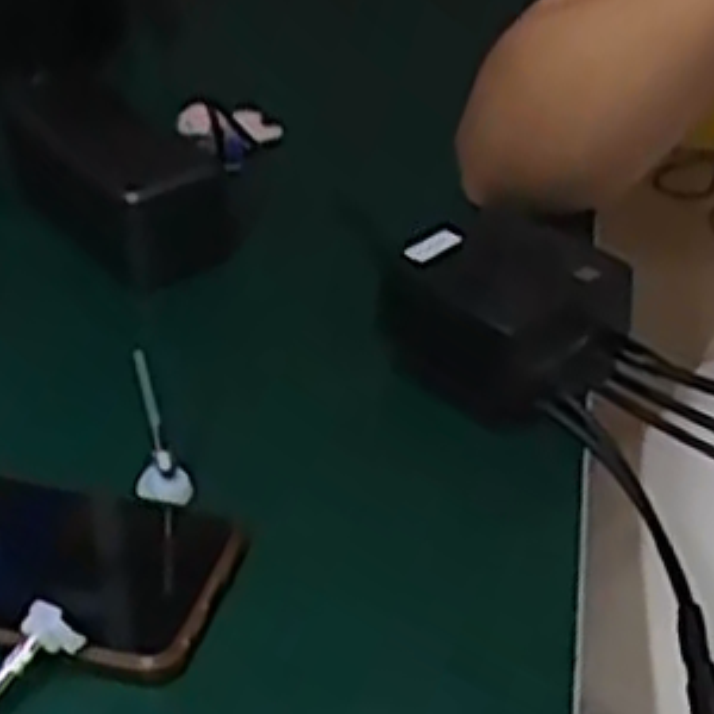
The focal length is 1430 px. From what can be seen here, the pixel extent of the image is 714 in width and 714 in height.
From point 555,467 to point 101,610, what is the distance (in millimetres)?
179

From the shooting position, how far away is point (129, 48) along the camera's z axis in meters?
0.86

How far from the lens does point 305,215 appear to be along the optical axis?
596 mm

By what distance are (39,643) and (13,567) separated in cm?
9.3

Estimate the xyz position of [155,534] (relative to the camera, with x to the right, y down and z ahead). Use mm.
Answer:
(-74, 65, 525)

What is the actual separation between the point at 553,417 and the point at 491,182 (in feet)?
0.54

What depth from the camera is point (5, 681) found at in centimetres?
43.3

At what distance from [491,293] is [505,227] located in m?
0.04

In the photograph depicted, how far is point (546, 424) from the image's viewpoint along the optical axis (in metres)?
0.54

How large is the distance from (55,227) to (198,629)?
28.0cm

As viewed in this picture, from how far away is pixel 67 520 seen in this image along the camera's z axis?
525 millimetres

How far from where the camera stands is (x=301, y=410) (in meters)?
0.56

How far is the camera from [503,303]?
0.55 m

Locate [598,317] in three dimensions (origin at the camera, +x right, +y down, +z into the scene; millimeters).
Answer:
(94, -15, 557)

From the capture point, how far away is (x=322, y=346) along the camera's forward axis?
1.860 feet

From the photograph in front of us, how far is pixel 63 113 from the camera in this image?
0.70 metres

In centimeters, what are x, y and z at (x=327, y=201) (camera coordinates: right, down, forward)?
(-1.3, -6.6, 61.1)
